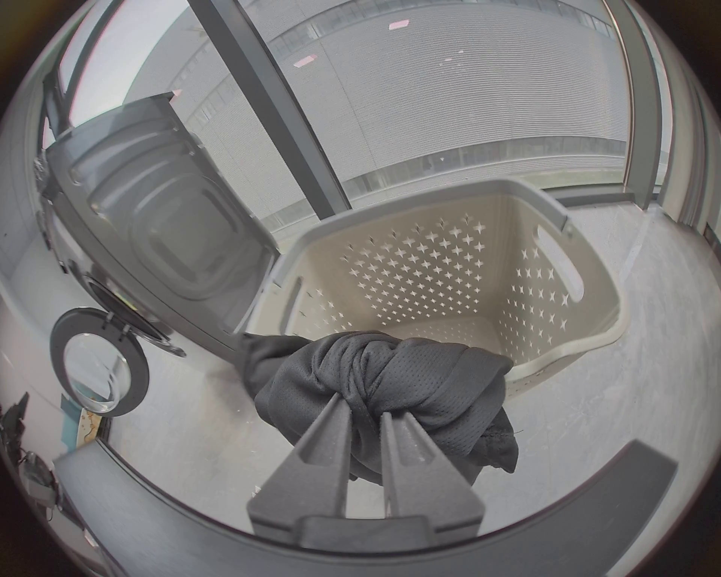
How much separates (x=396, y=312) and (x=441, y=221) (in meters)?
0.268

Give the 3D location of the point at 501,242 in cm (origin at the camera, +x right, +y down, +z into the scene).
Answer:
(22.3, -7.1, 26.5)

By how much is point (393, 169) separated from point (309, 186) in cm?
30.9

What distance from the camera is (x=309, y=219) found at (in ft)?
2.673

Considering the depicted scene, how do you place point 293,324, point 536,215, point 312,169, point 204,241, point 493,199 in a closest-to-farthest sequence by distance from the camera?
point 536,215 < point 493,199 < point 293,324 < point 204,241 < point 312,169

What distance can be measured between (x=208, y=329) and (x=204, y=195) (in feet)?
1.063

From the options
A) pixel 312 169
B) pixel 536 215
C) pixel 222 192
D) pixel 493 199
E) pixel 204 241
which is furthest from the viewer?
pixel 312 169

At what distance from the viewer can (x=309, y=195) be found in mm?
603

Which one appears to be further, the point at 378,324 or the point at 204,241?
the point at 378,324

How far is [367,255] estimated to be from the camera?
0.355 metres

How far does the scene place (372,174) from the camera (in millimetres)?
660

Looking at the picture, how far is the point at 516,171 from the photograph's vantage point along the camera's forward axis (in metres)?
0.550

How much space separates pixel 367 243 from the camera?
33.5cm

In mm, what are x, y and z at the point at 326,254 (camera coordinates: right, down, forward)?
(-64, -61, 353)

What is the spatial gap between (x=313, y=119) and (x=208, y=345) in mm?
725

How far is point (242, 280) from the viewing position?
18.19 inches

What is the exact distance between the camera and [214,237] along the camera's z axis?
0.396m

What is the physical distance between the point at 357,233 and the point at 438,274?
17.3cm

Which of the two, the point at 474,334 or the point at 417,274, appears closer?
the point at 417,274

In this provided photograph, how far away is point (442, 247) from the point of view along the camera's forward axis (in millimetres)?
313

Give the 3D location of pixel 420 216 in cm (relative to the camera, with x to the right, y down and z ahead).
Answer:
(9.1, -10.9, 28.1)

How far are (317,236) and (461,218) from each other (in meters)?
0.238

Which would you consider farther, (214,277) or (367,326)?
(367,326)
